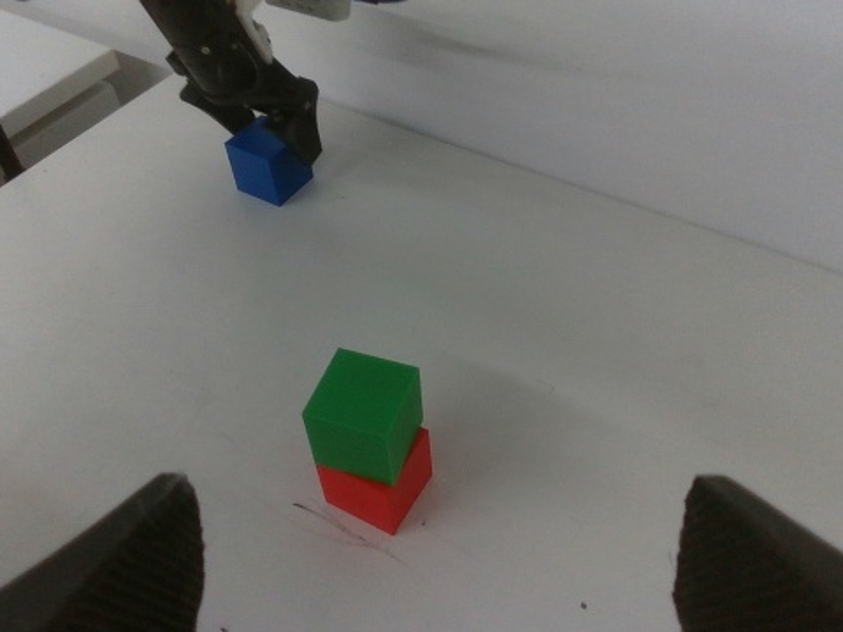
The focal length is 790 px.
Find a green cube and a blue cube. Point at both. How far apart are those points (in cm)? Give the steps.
Green cube: at (362, 413), depth ≈ 41.5 cm
Blue cube: at (273, 174), depth ≈ 68.3 cm
Offset in the image plane ≈ 19.4 cm
Depth offset = 68.3 - 41.5 = 26.8 cm
Total distance = sqrt(offset in the image plane^2 + depth offset^2) = sqrt(19.4^2 + 26.8^2) = 33.1 cm
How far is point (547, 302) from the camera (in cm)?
60.3
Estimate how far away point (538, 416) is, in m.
0.53
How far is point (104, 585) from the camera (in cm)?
8.4
